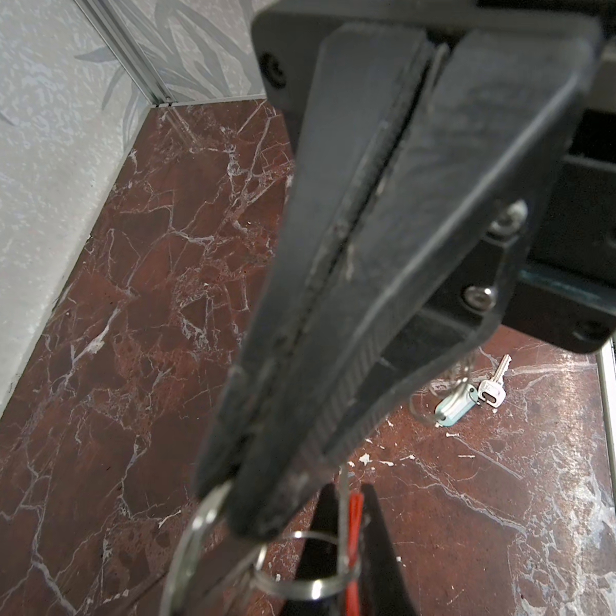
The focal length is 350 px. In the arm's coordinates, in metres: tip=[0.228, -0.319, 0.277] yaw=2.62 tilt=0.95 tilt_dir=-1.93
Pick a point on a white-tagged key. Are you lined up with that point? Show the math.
White-tagged key: pixel (457, 408)
Spot straight below the gripper: (348, 506)
Offset right in the image ≈ 0.055 m
Offset up in the image ≈ 0.073 m
Image right, in the arm's axes = (cos(yaw), sin(yaw)) = (cos(2.62), sin(2.62)) = (-0.867, 0.498)
Image up, in the arm's axes = (-sin(yaw), cos(yaw)) = (-0.498, -0.867)
Move = offset right × image right + offset up × image up = 0.055 × (-0.867, 0.498) + 0.073 × (-0.498, -0.867) = (-0.084, -0.036) m
Goal = tip + move = (0.228, -0.319) + (-0.084, -0.036) = (0.144, -0.355) m
Length of the move = √((-0.084)² + (-0.036)²) = 0.091 m
Lined up (within 0.02 m)? 0.091 ≥ 0.02, so no
